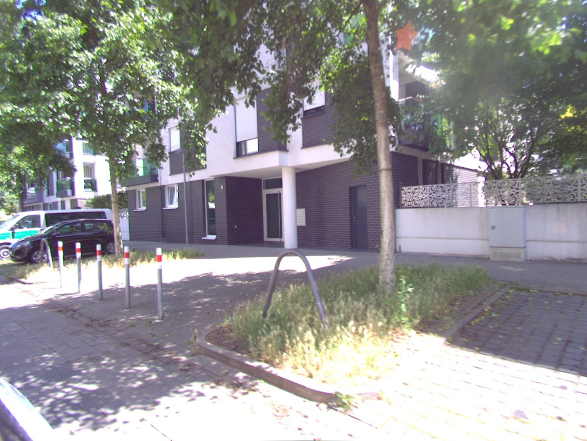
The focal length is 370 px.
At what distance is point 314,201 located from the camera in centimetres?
1456

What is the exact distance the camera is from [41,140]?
35.8 feet

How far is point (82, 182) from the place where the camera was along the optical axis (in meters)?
29.7

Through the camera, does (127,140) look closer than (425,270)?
No

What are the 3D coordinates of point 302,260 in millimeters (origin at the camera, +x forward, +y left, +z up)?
(10261, -249, -1080)

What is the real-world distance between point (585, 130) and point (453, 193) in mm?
4356

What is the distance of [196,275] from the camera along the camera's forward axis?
887 cm

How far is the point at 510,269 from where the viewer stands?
7.29m

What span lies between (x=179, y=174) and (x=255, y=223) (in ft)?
15.5

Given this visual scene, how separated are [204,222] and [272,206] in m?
3.38

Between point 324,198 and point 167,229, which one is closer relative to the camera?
point 324,198

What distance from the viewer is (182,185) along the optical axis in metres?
18.8

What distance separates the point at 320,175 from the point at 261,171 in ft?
8.39

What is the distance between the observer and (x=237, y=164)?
14.8 meters

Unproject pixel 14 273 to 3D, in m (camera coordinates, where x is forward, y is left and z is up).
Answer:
(11.49, 8.48, -1.58)

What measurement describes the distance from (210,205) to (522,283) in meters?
15.0

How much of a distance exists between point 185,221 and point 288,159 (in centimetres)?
782

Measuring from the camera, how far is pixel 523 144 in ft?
42.5

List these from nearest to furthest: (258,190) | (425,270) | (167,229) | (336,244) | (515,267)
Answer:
(425,270), (515,267), (336,244), (258,190), (167,229)

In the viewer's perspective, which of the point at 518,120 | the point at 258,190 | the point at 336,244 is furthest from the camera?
the point at 258,190

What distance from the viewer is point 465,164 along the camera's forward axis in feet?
51.2

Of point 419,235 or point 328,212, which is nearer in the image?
point 419,235

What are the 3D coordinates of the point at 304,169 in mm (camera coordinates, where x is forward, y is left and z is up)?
(15090, -478, 2029)
